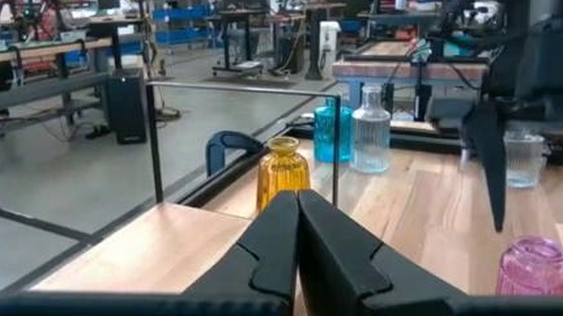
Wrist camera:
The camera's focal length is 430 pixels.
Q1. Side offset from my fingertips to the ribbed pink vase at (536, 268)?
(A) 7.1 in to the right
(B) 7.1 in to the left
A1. A

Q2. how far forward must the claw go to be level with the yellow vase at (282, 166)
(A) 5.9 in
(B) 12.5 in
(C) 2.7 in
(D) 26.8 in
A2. B

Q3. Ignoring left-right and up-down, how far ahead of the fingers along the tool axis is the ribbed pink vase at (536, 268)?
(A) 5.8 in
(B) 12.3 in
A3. A

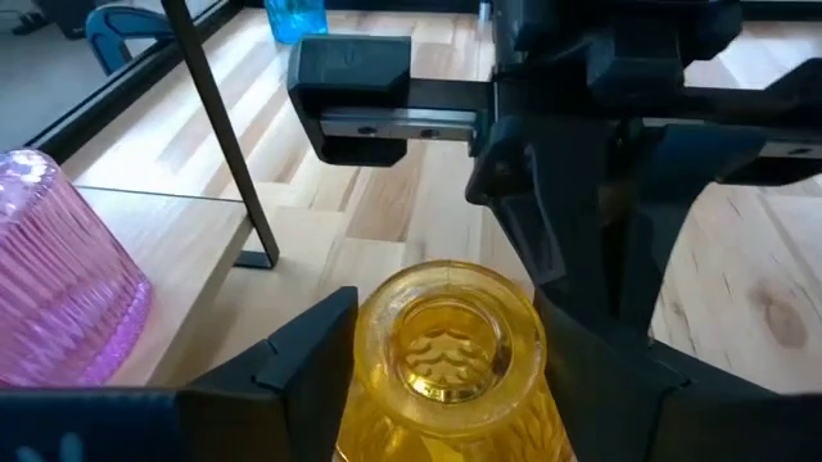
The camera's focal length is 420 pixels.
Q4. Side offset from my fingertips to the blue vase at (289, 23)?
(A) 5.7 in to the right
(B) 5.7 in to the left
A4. B

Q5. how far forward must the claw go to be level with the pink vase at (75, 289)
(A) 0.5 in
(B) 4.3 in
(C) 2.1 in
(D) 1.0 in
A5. D

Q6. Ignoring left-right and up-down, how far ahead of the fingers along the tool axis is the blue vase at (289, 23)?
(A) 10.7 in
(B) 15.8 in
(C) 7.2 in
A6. B

